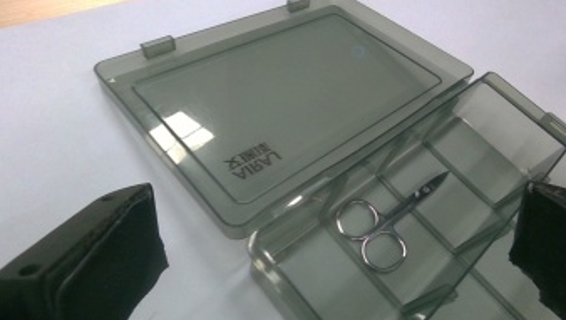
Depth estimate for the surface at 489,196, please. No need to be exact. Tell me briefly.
The surface at 489,196 sits about 22 centimeters away.

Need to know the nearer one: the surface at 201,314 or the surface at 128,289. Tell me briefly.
Looks like the surface at 128,289.

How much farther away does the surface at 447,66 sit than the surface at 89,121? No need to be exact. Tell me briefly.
The gap is 9 centimeters.

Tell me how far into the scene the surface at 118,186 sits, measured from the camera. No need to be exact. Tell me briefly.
It's roughly 18 centimeters from the lens.

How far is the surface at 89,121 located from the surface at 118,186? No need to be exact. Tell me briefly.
roughly 4 centimeters

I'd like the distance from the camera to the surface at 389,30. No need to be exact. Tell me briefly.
It's about 30 centimeters away.

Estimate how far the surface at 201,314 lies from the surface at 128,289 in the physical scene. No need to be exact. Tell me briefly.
Around 9 centimeters.

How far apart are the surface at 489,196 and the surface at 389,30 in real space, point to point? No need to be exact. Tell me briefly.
That's roughly 16 centimeters.

